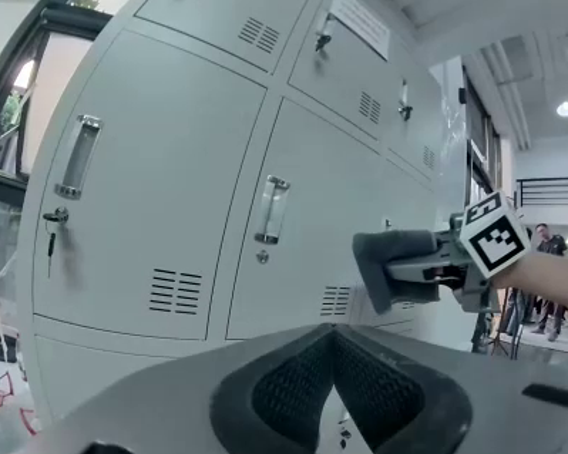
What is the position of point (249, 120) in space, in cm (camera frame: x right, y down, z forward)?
(-5.9, -17.1, 32.9)

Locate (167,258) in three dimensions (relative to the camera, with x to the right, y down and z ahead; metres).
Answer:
(-0.164, 0.043, 0.291)

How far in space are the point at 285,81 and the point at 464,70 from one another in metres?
5.247

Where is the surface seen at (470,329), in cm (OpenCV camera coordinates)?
(83.5, 49.1, 70.4)

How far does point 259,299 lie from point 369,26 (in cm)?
74.1

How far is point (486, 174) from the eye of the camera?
9.172ft

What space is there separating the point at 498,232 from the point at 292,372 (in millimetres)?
247

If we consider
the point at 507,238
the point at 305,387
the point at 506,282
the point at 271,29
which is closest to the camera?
the point at 305,387

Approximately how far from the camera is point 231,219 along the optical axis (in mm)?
327

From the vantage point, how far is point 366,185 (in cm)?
44.0

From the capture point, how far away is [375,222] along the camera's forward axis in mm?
456

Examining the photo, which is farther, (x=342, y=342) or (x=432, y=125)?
(x=432, y=125)

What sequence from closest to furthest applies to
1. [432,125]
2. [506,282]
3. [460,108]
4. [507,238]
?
[507,238] < [506,282] < [432,125] < [460,108]

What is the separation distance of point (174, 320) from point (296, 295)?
0.665 ft

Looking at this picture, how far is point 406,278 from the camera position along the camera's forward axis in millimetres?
268

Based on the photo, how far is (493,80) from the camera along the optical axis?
2.669 m

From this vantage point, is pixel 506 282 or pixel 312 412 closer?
pixel 312 412

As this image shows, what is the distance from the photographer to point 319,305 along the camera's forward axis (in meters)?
0.399

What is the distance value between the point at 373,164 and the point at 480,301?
35.2 cm

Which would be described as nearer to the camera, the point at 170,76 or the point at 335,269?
the point at 170,76

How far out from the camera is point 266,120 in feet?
1.116

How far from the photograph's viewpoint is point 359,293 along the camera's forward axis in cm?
44.3

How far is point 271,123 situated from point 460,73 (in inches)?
130.12
